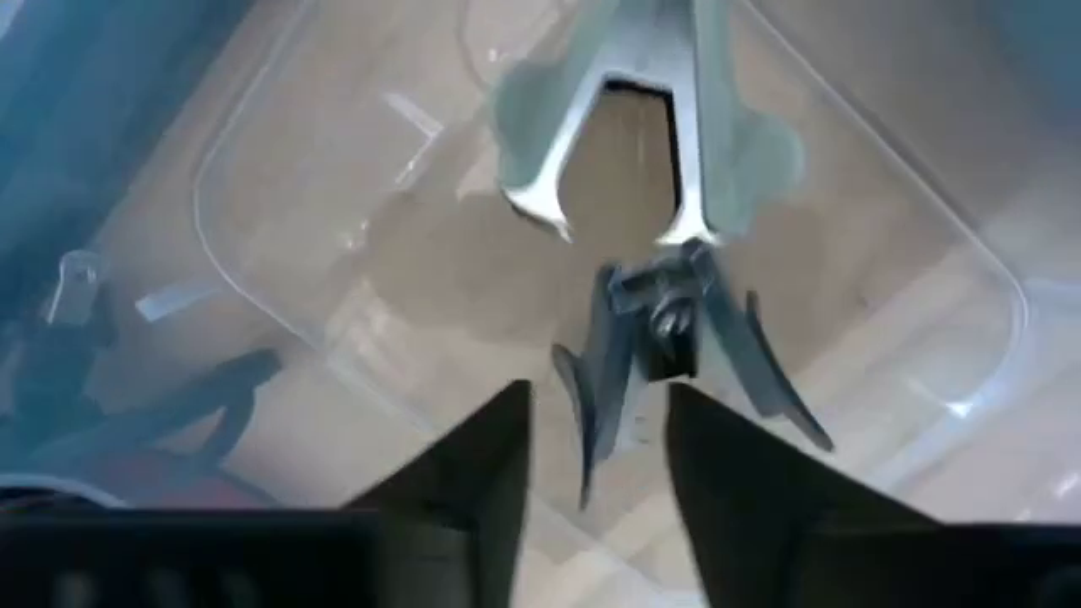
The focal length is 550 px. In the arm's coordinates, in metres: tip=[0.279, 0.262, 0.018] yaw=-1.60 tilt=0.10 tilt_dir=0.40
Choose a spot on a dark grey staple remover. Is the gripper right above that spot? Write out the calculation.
Dark grey staple remover: at (664, 330)
Where the gripper would land: (593, 375)
Gap right in the image ≈ 0.016 m
Gap up in the image ≈ 0.011 m
Image right, in the arm's axes = (cos(yaw), sin(yaw)) = (cos(-1.60), sin(-1.60)) = (-0.029, -1.000)
Image up, in the arm's axes = (-sin(yaw), cos(yaw)) = (1.000, -0.029)
Move = gap right × image right + gap up × image up = 0.016 × (-0.029, -1.000) + 0.011 × (1.000, -0.029) = (0.011, -0.016) m
New position = tip + move = (0.279, 0.262) + (0.011, -0.016) = (0.290, 0.246) m
Length of the move = √(0.011² + (-0.016)²) = 0.019 m
Lined up (within 0.02 m)? 0.019 < 0.02, so yes
